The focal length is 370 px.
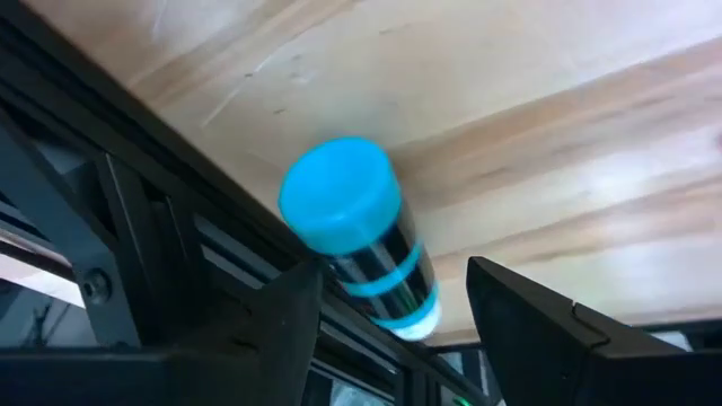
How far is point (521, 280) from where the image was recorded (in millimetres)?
88

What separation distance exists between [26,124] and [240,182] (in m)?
0.06

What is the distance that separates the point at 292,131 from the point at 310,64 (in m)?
0.02

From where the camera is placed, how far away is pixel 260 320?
67 mm

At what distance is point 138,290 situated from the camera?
0.309 ft

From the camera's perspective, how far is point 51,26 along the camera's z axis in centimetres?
8.2

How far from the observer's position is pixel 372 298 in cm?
11.0

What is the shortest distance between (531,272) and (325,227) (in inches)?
4.68

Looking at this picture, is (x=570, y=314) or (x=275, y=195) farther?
(x=275, y=195)

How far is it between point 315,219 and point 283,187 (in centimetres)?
1.6

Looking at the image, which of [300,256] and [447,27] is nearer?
[447,27]

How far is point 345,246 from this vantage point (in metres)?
0.09

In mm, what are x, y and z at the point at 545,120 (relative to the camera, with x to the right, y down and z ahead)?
(48, -23, 97)

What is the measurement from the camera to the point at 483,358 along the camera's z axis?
249 mm

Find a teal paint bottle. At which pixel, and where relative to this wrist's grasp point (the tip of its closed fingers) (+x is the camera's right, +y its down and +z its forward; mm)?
(359,254), offset (-11, -7, -15)

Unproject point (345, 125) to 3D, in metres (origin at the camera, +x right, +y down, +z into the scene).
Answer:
(-0.005, -0.023, 0.102)

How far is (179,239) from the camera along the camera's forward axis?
107 millimetres

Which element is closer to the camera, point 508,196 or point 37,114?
point 37,114
